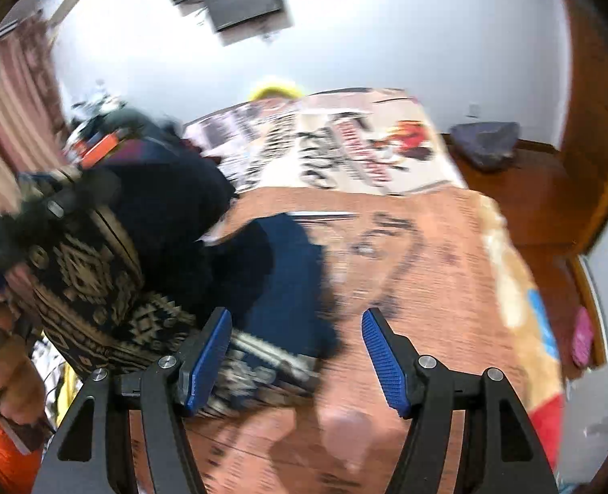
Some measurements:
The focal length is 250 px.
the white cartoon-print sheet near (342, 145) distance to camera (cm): 54
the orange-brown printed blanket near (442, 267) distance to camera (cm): 23
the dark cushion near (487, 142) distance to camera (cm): 96
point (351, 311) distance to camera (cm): 22
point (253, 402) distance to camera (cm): 14
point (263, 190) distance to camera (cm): 42
